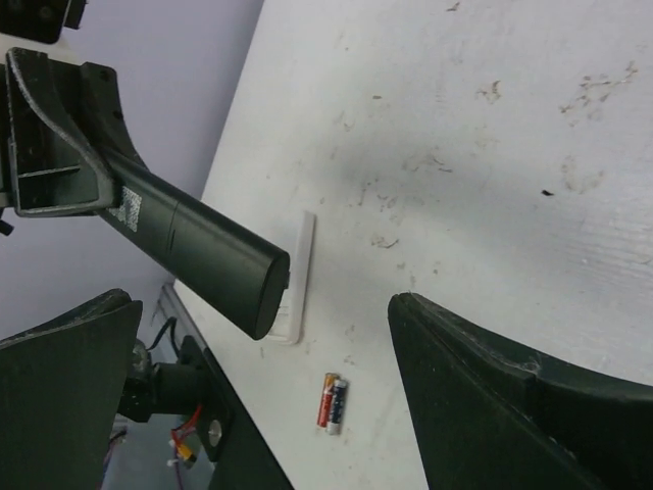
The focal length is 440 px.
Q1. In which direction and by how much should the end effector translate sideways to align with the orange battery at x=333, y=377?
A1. Right by 5.4 cm

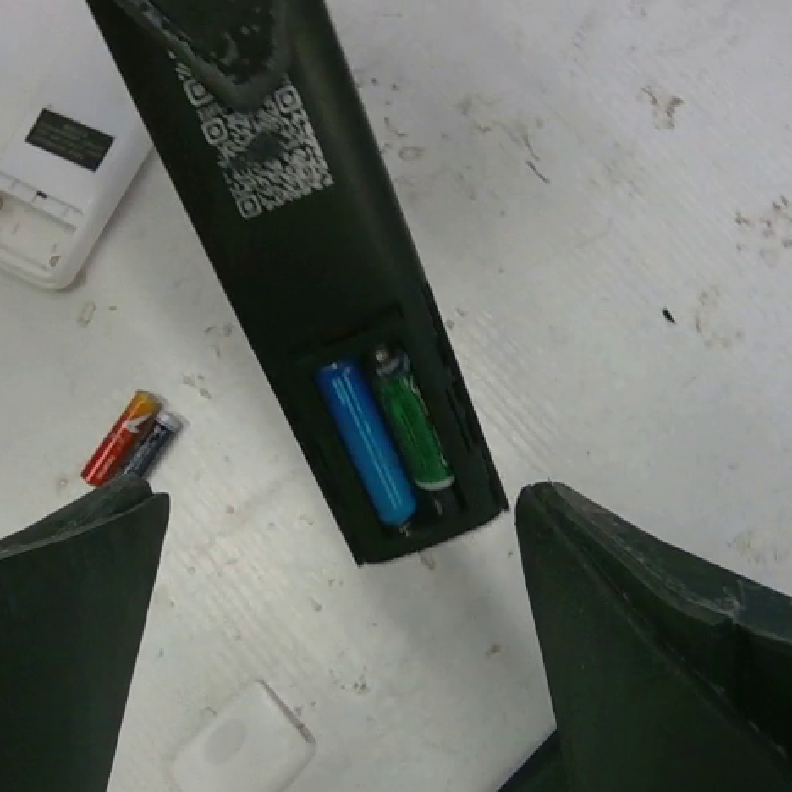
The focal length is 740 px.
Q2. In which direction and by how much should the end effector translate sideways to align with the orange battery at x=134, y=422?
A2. Left by 8.4 cm

